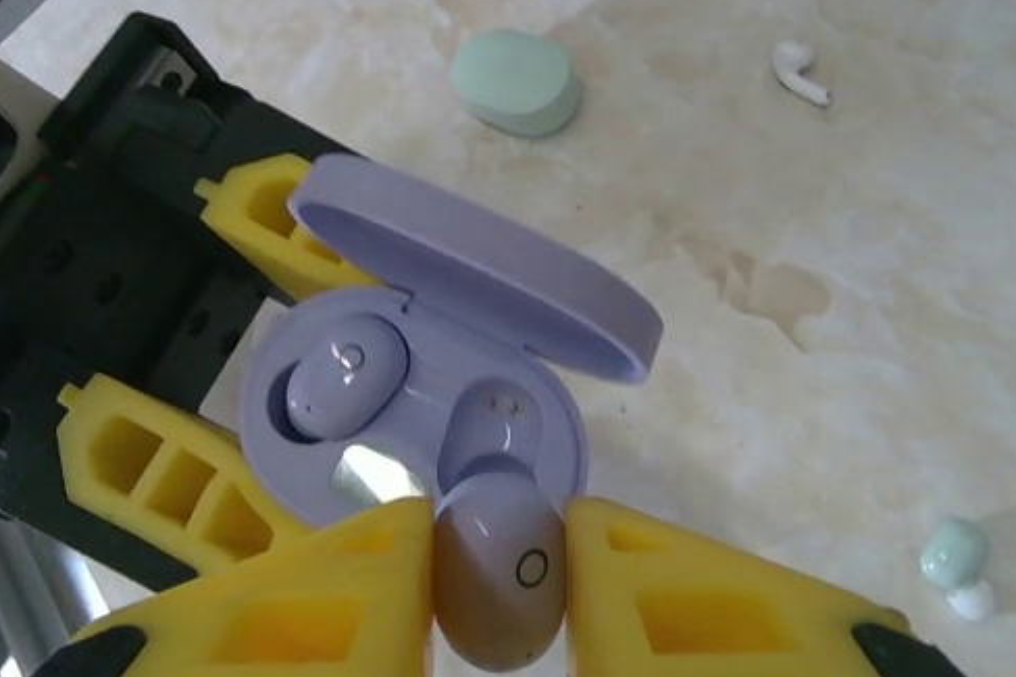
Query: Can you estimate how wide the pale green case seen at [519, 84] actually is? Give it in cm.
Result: 6.1cm
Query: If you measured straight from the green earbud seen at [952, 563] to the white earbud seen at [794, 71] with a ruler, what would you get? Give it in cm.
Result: 19.0cm
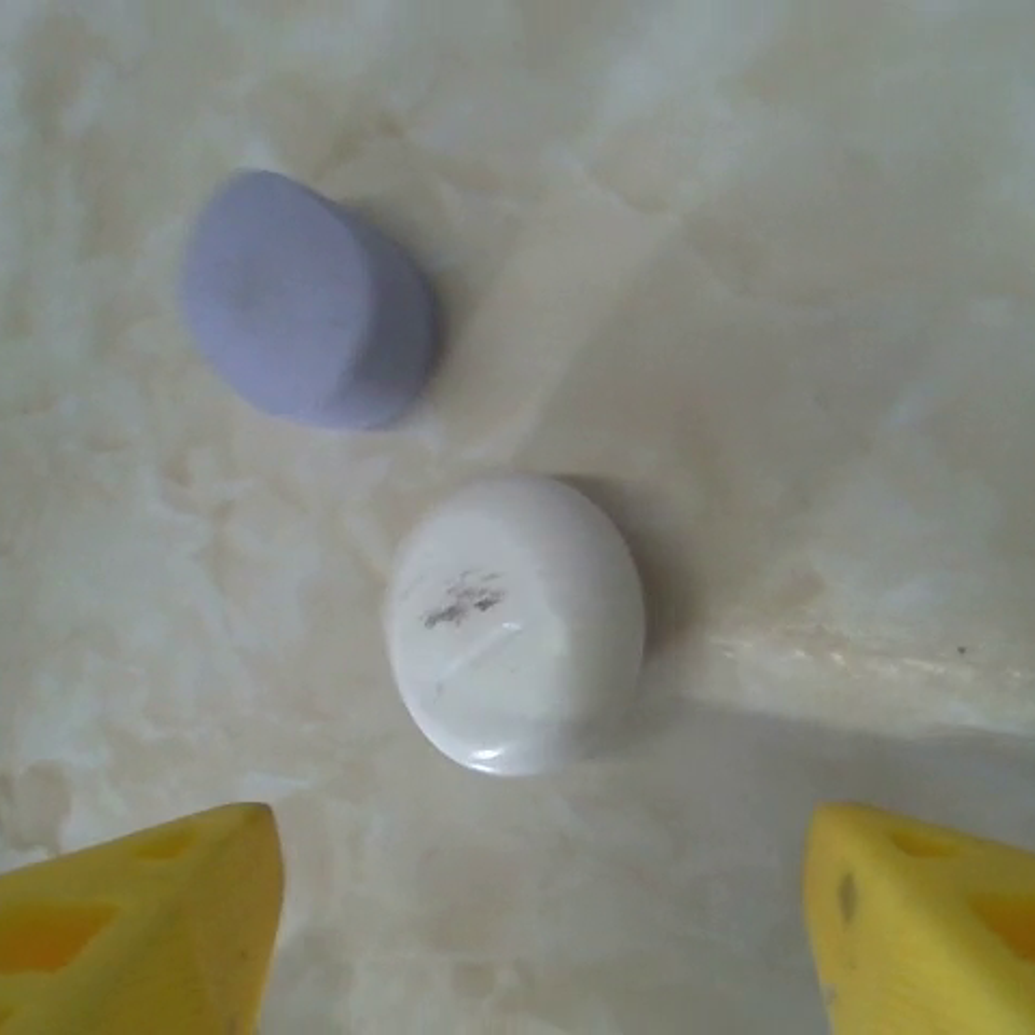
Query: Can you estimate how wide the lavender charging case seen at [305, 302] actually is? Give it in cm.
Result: 4.1cm
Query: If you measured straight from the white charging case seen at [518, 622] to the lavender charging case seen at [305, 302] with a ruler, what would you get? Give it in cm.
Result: 7.2cm
